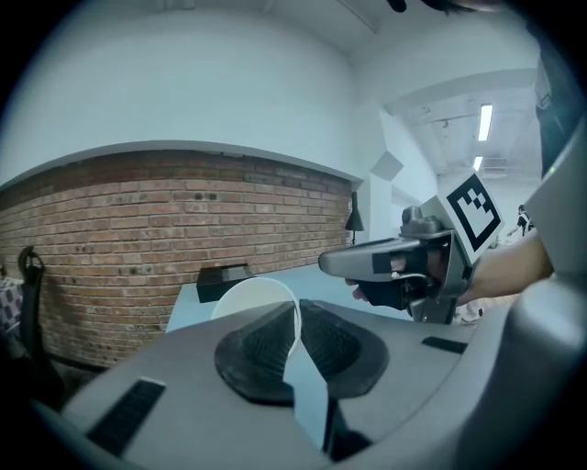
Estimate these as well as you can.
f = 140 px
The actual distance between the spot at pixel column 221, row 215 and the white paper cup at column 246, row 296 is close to 0.65 m.
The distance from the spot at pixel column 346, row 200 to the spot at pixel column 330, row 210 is 0.21 m.
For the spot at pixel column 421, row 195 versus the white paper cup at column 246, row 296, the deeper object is the spot at pixel column 421, row 195.
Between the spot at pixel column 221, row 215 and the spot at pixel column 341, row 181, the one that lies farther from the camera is the spot at pixel column 341, row 181.
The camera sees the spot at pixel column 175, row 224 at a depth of 0.55 m.
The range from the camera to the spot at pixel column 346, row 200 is 1.13 m.
